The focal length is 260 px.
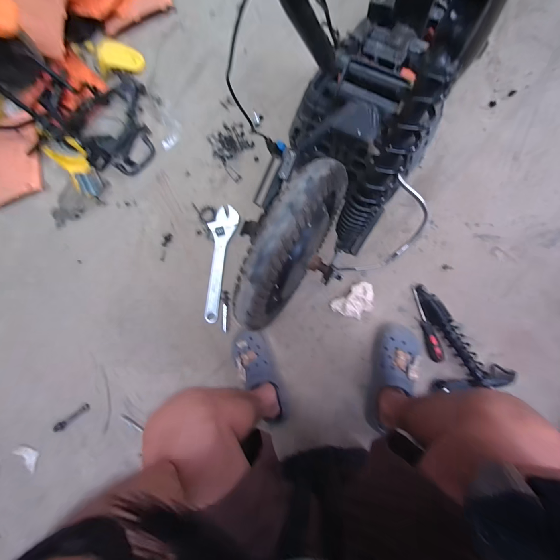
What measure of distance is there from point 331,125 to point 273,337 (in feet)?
1.72

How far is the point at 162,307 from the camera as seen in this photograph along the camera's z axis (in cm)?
79.8

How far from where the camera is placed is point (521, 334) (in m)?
0.65

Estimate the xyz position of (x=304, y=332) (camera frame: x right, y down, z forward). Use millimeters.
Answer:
(70, 146, 727)

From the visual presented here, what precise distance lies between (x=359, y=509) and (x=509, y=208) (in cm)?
77.4

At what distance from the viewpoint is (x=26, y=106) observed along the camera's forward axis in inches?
36.16

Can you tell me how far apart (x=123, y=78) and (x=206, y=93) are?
316 millimetres

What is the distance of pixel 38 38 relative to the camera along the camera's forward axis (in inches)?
35.60

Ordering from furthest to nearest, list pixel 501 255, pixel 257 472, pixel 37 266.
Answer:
pixel 37 266 > pixel 501 255 > pixel 257 472

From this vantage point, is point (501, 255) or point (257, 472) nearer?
point (257, 472)

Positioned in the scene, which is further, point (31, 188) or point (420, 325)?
point (31, 188)

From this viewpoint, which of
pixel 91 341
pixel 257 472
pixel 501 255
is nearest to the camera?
pixel 257 472

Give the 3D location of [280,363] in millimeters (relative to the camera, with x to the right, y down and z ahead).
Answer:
(1, 232, 721)

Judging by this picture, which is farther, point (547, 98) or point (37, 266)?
point (37, 266)

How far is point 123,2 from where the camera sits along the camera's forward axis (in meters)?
0.93

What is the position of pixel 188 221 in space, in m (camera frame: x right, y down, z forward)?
(-0.292, -0.185, 0.829)

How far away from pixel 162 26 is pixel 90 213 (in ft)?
2.39

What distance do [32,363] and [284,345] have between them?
781 millimetres

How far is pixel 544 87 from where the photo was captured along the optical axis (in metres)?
0.70

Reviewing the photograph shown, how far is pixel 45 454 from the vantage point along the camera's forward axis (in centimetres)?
77.7

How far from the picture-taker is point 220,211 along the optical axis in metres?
0.80

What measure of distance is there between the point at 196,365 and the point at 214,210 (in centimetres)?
47.6

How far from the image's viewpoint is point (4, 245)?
90.6cm
